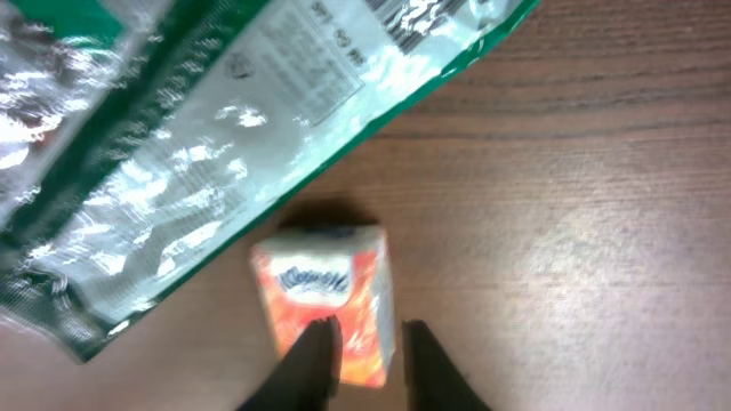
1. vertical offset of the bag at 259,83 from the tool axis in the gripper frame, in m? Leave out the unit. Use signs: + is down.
-0.056
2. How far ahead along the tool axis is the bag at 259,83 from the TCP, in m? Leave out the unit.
0.057
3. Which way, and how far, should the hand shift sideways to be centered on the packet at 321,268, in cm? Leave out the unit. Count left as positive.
+1.6
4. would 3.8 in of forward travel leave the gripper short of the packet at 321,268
no
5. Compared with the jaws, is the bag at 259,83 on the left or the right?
left
